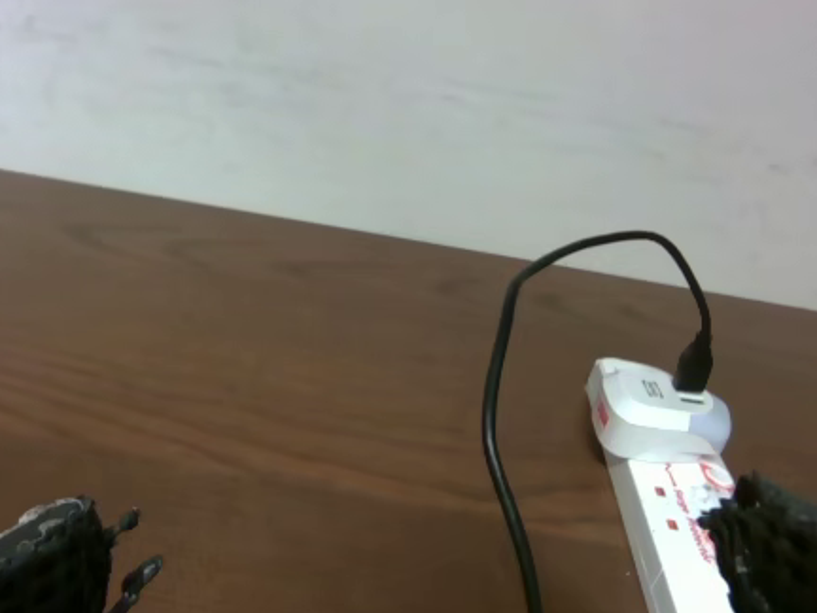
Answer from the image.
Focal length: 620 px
Say whether the white adapter near (662, 428) is left of the gripper. Yes or no? -> No
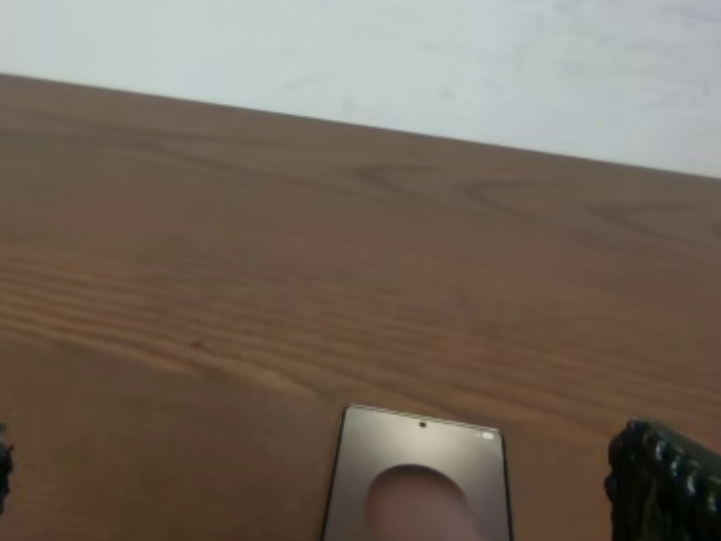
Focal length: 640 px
Say whether the phone is left of the gripper. Yes or no? -> No
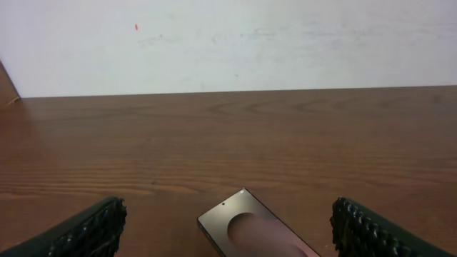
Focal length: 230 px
Say whether the phone is left of the gripper. Yes or no? -> No
